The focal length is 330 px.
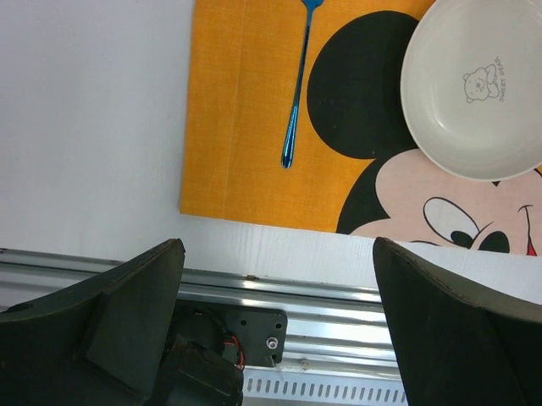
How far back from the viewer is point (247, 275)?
0.374 meters

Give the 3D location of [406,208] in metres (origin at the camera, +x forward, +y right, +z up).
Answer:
(0.366, 0.146, -0.005)

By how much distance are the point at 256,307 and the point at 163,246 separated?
0.274 metres

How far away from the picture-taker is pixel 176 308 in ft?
1.194

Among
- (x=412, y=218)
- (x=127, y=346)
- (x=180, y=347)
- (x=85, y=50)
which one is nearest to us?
(x=127, y=346)

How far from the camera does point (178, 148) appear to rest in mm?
339

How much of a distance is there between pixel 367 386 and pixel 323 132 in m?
0.315

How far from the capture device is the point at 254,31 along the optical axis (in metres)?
0.319

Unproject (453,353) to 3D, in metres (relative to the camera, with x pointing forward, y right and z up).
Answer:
(0.080, 0.044, -0.037)

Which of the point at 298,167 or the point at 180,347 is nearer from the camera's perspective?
the point at 180,347

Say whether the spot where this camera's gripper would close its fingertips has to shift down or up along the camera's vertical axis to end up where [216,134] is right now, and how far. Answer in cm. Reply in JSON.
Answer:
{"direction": "up", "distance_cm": 8.9}

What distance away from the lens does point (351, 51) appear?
32.8 centimetres

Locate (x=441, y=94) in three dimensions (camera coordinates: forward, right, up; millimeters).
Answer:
(338, 171, 113)

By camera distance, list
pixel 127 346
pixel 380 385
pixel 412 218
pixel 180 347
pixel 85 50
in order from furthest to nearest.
1. pixel 380 385
2. pixel 412 218
3. pixel 85 50
4. pixel 180 347
5. pixel 127 346

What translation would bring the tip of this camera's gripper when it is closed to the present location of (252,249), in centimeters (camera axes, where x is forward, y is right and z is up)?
(21.8, -2.6, -3.1)

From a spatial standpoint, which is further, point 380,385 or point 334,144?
point 380,385

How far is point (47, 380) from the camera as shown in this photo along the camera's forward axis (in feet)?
0.214

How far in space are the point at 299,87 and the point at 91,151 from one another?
221mm

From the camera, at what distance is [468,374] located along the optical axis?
0.244 ft

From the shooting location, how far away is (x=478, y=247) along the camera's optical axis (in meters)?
0.382

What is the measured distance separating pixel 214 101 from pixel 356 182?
171 mm

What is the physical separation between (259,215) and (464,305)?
0.289 m

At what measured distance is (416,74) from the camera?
326 millimetres

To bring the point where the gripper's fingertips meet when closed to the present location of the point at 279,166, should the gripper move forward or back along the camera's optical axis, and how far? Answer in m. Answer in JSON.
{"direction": "forward", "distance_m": 0.199}

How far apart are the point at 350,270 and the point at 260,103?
20.9cm

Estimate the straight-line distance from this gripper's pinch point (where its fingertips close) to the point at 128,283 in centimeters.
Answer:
6.9
